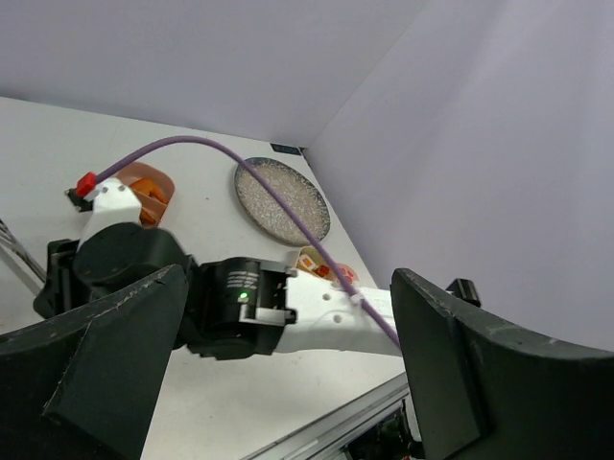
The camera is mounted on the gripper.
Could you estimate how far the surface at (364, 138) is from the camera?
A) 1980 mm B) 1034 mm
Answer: B)
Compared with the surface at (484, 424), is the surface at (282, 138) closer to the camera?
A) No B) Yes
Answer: A)
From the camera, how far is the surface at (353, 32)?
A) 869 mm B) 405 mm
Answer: A)
